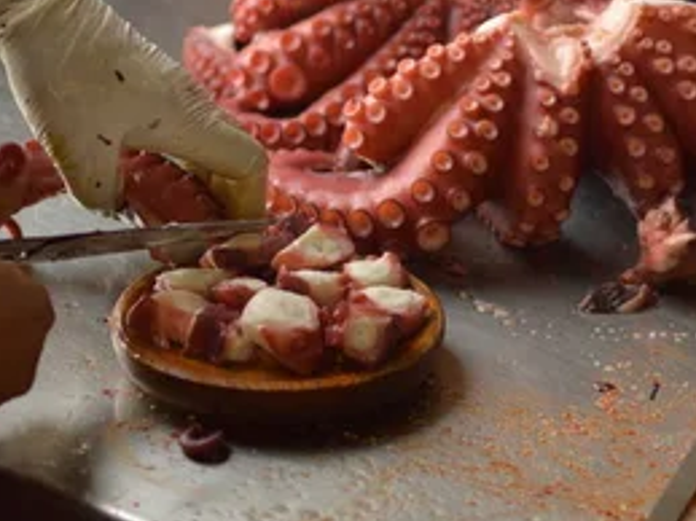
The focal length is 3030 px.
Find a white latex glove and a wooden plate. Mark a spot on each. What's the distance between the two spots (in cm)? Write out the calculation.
White latex glove: at (108, 92), depth ≈ 148.7 cm
Wooden plate: at (270, 380), depth ≈ 136.4 cm
Difference in the image plane ≈ 16.1 cm
Depth difference = 148.7 - 136.4 = 12.3 cm
Distance = √(difference in the image plane² + depth difference²) = √(16.1² + 12.3²) = 20.3 cm
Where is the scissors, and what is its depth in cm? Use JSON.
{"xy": [98, 240], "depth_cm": 144.7}
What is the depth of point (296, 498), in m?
1.325
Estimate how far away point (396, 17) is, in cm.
164.3
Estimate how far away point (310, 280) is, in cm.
140.5
